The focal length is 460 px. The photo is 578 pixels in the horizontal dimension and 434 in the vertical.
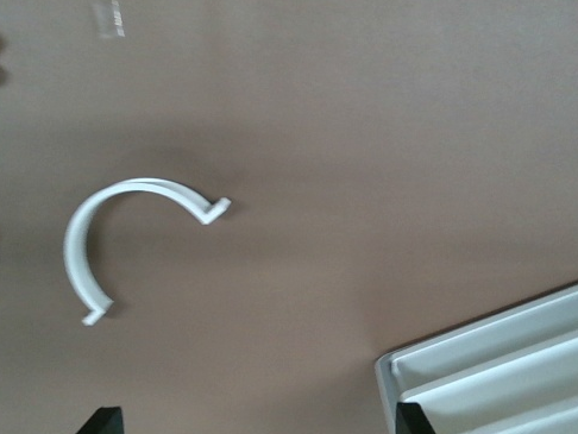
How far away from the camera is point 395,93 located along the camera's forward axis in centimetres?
42.4

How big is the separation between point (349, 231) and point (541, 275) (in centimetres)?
20.6

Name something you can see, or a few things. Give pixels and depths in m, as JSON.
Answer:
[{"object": "strip", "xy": [77, 241], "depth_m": 0.459}]

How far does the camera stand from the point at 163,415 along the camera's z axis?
53.1 centimetres

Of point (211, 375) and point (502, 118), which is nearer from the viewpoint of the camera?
point (502, 118)

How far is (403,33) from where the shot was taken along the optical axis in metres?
0.410

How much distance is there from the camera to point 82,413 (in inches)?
20.97

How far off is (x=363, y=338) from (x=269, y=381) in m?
0.118

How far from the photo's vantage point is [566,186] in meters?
0.444

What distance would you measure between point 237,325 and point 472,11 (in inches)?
14.81

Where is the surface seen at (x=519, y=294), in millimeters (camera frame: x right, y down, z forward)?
(241, 81, 476)

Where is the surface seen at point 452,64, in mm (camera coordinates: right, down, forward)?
(146, -136, 416)

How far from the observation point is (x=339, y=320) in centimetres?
49.0

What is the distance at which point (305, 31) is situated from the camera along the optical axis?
411 mm

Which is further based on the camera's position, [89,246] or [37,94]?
[89,246]

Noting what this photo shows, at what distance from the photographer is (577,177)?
1.446 feet

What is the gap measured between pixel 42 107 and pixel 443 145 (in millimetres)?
377

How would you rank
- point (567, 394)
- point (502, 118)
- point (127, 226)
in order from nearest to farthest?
point (567, 394) < point (502, 118) < point (127, 226)
